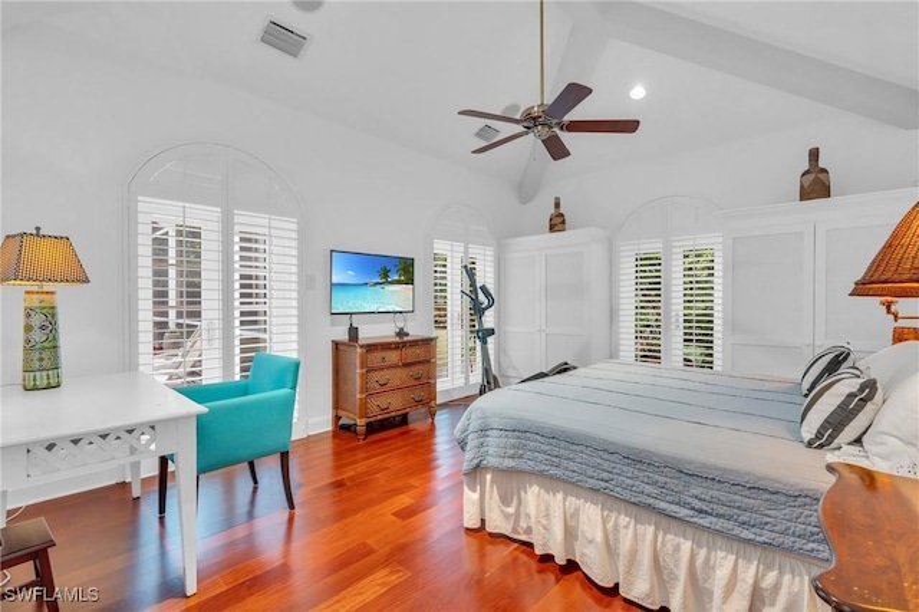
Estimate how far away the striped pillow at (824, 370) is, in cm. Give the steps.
Edge pixels: (799, 386), (852, 348)
Actual span: about 36.0 cm
Apparent span = sqrt((852 - 799)^2 + (386 - 348)^2) = 65 px
Focal length: about 440 px
Depth = focal length * actual span / apparent span = 440 * 36.0 / 65 = 243.7 cm
